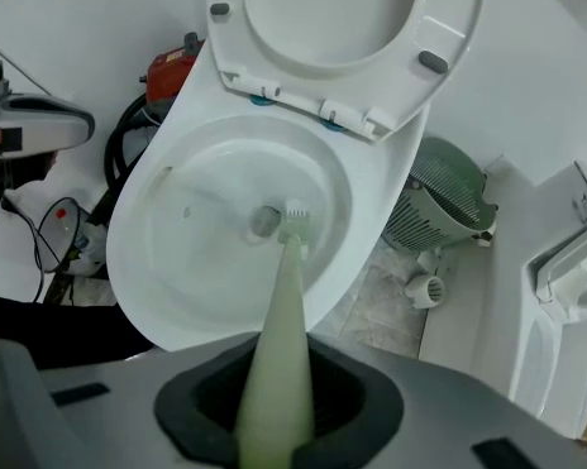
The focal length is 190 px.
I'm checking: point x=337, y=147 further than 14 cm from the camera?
Yes
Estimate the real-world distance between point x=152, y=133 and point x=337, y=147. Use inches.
31.5 in
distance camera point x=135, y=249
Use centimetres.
23.2 cm
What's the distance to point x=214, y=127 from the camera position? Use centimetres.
31.2 cm
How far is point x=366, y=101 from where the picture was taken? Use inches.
9.7 in
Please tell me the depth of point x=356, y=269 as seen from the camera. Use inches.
9.1 in
